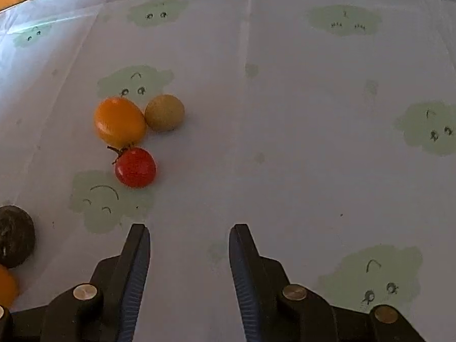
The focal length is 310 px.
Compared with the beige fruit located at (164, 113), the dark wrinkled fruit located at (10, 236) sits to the left in the photo.
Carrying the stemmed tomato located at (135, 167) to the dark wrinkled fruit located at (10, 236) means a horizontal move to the left in the frame.
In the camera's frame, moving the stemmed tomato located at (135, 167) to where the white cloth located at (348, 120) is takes 139 mm right, 30 mm up and 2 mm back.
